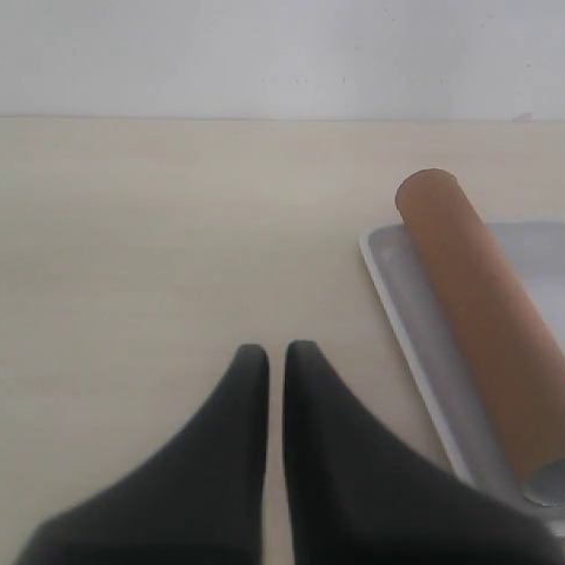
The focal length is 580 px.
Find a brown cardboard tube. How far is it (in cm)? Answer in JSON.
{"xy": [559, 446], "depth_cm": 26.7}
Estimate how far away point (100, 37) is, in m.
0.60
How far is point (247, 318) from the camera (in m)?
0.39
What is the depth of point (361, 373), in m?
0.36
